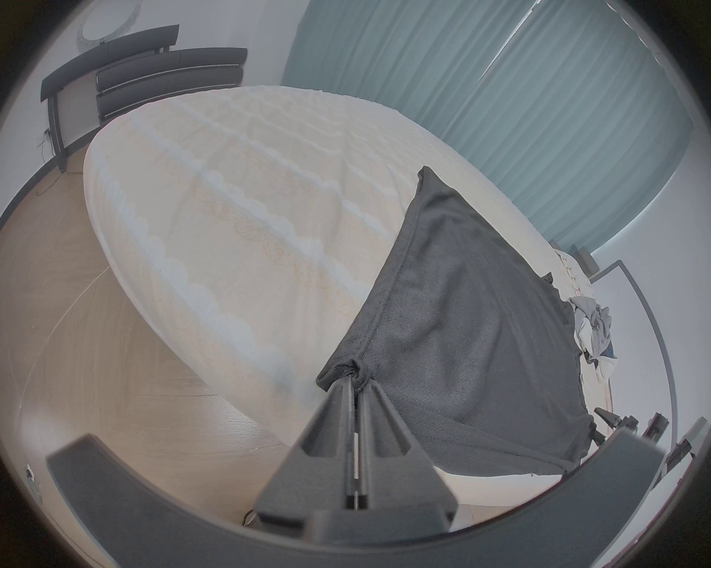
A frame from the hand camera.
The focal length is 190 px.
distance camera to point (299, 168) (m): 0.182
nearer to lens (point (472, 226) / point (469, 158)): point (472, 226)
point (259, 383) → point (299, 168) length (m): 0.200
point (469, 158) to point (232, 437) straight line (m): 1.942
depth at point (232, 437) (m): 0.329
